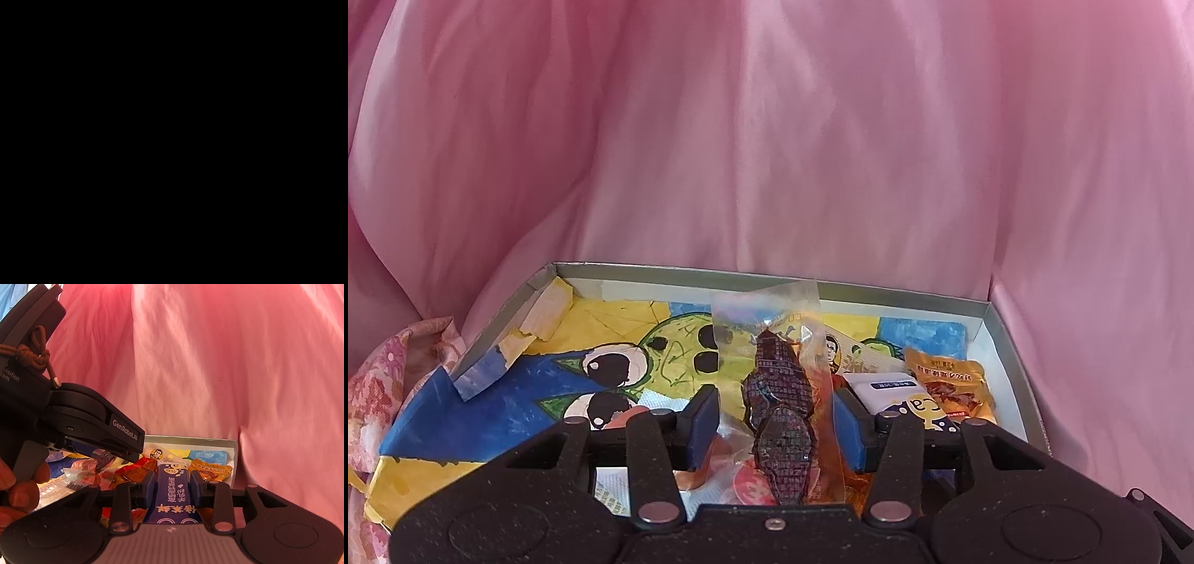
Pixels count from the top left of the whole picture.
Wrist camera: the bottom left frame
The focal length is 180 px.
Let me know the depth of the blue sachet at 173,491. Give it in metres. Close to 0.114 m.
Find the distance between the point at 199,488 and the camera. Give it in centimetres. 9.5 cm or so.
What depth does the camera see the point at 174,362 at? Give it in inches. Roughly 10.8 in.
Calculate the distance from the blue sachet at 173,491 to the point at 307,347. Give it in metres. About 0.329 m apart.
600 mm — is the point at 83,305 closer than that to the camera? Yes.
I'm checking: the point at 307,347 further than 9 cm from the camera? Yes.
